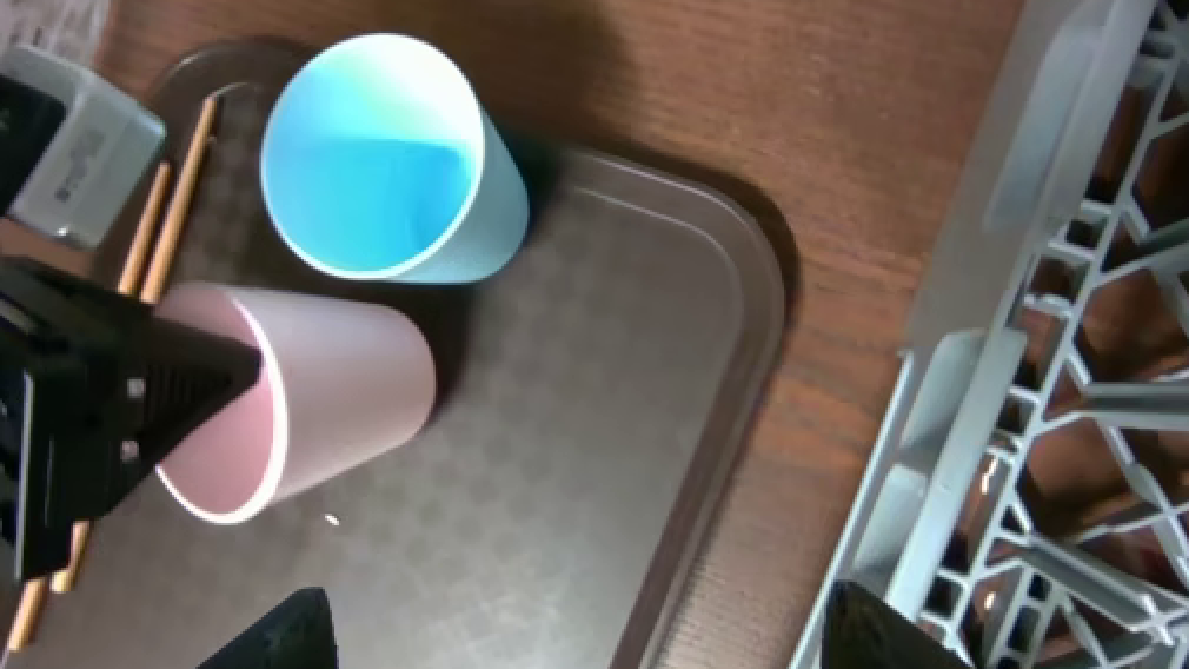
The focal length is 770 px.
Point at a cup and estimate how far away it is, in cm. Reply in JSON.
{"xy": [396, 201], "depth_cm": 29.7}
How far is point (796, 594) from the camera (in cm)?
28.7
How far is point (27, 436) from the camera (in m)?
0.18
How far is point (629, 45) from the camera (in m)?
0.31
